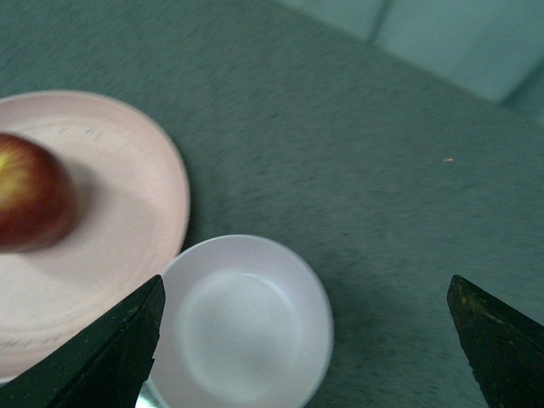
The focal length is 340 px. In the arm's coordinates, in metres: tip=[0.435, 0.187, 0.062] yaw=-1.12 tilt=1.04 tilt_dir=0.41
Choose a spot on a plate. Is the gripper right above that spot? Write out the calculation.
Plate: at (123, 161)
Spot straight below the gripper: (264, 352)
Gap right in the picture ≈ -0.131 m
Gap up in the picture ≈ 0.154 m
Picture right, in the arm's axes = (cos(yaw), sin(yaw)) = (cos(-1.12), sin(-1.12)) = (0.436, -0.900)
Picture up, in the arm's axes = (-sin(yaw), cos(yaw)) = (0.900, 0.436)
Move = gap right · picture right + gap up · picture up = -0.131 · (0.436, -0.900) + 0.154 · (0.900, 0.436) = (0.081, 0.185) m
Target = tip + move = (0.435, 0.187) + (0.081, 0.185) = (0.516, 0.372) m
Length of the move = √(0.081² + 0.185²) = 0.202 m
Lined up (within 0.02 m)? 0.202 ≥ 0.02, so no
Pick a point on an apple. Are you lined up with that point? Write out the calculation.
Apple: at (38, 193)
Spot straight below the gripper: (264, 352)
Gap right in the picture ≈ -0.150 m
Gap up in the picture ≈ 0.082 m
Picture right, in the arm's axes = (cos(yaw), sin(yaw)) = (cos(-1.12), sin(-1.12)) = (0.436, -0.900)
Picture up, in the arm's axes = (-sin(yaw), cos(yaw)) = (0.900, 0.436)
Move = gap right · picture right + gap up · picture up = -0.150 · (0.436, -0.900) + 0.082 · (0.900, 0.436) = (0.008, 0.171) m
Target = tip + move = (0.435, 0.187) + (0.008, 0.171) = (0.443, 0.358) m
Length of the move = √(0.008² + 0.171²) = 0.171 m
Lined up (within 0.02 m)? 0.171 ≥ 0.02, so no
